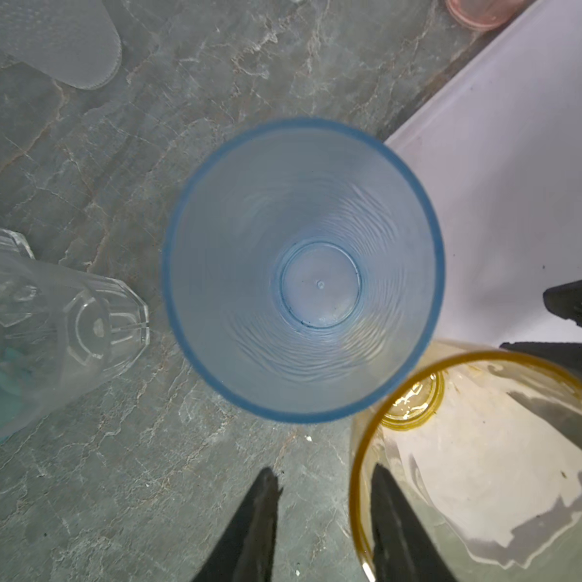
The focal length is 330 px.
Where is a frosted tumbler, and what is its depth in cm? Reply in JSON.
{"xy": [304, 259], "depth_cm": 23.6}
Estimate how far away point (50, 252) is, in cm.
24.1
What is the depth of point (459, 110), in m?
0.23
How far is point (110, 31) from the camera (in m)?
0.22
